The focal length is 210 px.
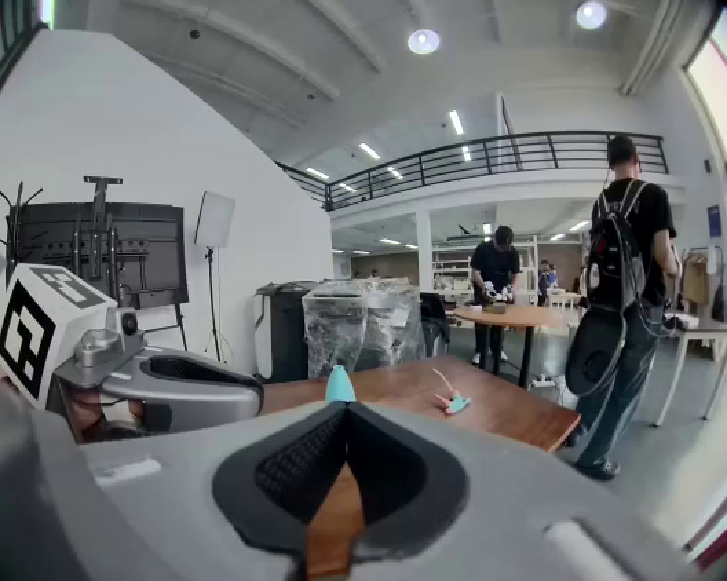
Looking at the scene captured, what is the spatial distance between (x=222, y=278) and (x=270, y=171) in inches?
51.35

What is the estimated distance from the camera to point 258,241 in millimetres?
1800

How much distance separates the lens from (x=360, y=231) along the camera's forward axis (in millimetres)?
4982

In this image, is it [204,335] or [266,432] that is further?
[204,335]

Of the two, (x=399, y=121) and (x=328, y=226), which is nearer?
(x=328, y=226)

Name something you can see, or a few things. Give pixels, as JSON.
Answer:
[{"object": "bottle", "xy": [340, 384]}]

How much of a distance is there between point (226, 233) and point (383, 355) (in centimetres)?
141.5

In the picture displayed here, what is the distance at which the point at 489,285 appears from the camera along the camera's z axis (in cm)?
202.9

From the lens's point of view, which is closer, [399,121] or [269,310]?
[269,310]

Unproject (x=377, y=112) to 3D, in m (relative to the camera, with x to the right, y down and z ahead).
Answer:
(0.357, -3.709, 3.589)

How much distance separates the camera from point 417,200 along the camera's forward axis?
3.94 metres

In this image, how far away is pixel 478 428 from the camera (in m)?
0.41

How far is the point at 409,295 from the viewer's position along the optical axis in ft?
3.59

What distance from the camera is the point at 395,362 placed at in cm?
95.5

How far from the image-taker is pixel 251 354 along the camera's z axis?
5.561ft

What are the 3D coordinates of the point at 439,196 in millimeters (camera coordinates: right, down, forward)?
(1474, -1801, 3712)

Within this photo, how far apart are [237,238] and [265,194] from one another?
61.5 cm

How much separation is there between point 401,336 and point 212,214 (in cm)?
147.4
